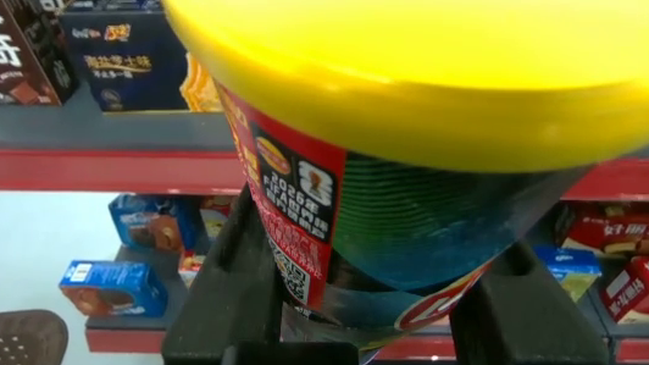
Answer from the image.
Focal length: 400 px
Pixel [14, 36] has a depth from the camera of 36 cm.
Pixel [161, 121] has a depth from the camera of 39 cm.
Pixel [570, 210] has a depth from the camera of 73 cm.
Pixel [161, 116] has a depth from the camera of 39 cm.
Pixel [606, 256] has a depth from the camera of 75 cm.
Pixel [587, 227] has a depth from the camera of 71 cm.
